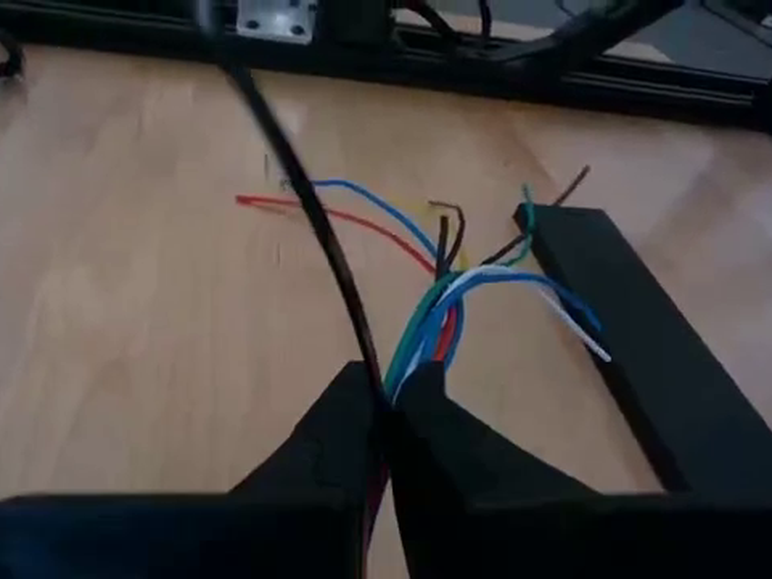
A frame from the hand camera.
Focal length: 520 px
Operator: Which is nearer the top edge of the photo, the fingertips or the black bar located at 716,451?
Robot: the fingertips
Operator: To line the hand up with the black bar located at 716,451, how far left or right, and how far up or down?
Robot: 12.7 centimeters to the right; 6.1 centimeters down
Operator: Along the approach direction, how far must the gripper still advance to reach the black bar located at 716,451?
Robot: about 5.8 centimeters
